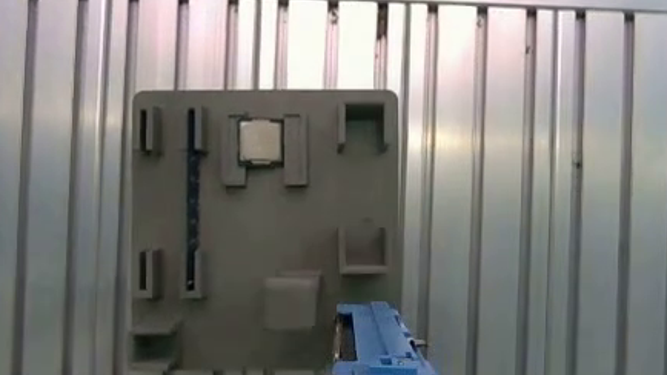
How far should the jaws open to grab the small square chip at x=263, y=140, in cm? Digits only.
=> 3.3
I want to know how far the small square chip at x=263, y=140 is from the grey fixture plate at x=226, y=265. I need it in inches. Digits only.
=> 4.0
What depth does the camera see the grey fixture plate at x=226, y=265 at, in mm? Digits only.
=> 474
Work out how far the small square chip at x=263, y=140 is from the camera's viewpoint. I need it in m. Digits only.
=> 0.469
